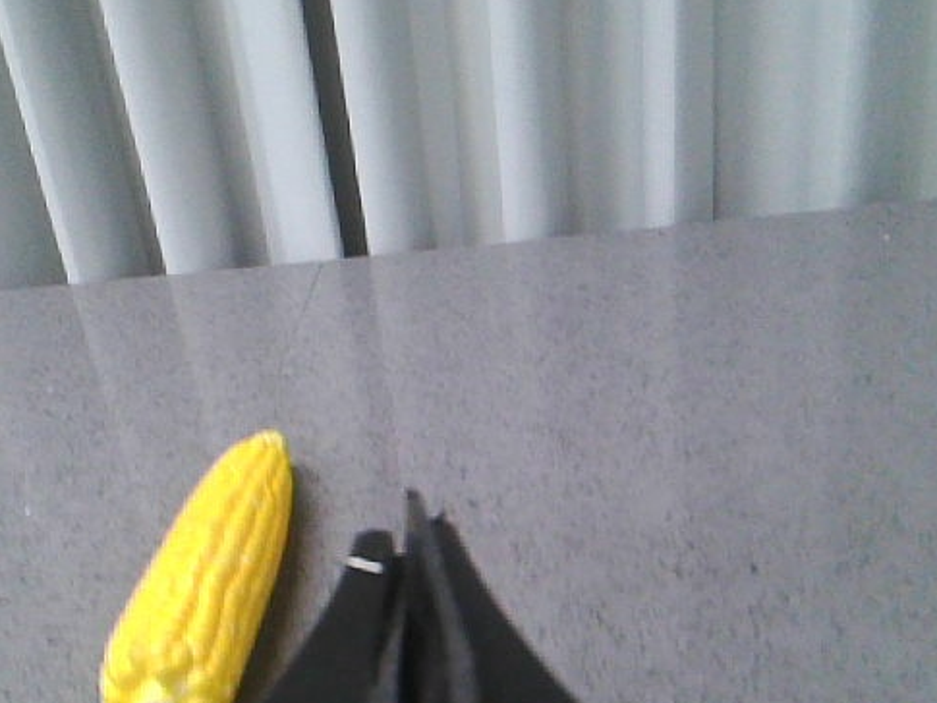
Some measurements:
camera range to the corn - 13.6 inches.
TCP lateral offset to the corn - 2.9 inches to the left.
